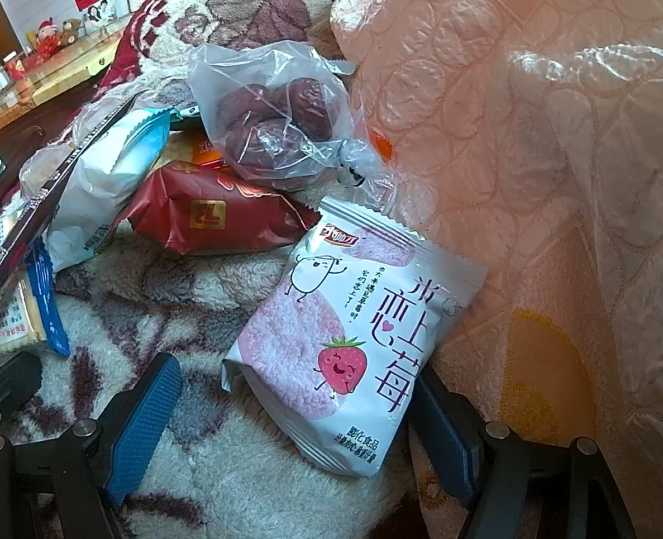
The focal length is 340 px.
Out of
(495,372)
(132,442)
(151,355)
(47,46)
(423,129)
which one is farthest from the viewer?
(47,46)

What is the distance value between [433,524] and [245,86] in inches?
5.35

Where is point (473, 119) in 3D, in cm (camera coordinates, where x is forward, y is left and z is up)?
(13.6, -6.6, 6.7)

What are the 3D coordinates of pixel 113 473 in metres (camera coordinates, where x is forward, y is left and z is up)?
(0.055, 0.047, -0.046)

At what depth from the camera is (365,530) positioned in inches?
3.19

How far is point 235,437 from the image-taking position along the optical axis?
95 mm

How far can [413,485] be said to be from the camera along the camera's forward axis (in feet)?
0.29

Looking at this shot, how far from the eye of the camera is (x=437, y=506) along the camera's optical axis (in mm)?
76

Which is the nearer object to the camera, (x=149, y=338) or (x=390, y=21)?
(x=149, y=338)

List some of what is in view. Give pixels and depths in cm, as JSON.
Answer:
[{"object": "pink strawberry snack packet", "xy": [338, 341], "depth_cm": 9.4}, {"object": "peach quilt", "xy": [545, 134], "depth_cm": 9.2}, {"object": "white-blue packet", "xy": [109, 185], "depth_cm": 9.5}, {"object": "red packet", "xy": [210, 213], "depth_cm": 10.3}]

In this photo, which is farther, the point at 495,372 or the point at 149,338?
the point at 149,338

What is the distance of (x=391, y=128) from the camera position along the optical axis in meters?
0.16

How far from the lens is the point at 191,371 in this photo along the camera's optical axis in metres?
0.11

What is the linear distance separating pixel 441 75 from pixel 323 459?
0.17m

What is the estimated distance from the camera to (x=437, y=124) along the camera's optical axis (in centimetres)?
15.0

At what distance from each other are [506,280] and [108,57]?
657 mm

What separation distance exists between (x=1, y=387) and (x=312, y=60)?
6.22 inches

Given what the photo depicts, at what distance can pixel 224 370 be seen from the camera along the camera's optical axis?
0.09 m
